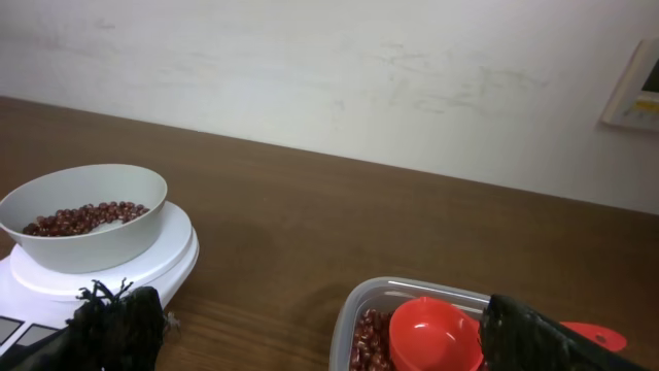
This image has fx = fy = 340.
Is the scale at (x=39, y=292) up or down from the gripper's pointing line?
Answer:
down
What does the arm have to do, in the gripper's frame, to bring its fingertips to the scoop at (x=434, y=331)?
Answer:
7.5 centimetres right, 11.9 centimetres down, 9.9 centimetres forward
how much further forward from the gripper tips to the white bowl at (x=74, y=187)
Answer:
21.7 centimetres
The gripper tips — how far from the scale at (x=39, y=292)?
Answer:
28.0 centimetres
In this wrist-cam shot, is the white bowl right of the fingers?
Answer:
no
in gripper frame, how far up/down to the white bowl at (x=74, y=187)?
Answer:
6.4 centimetres down
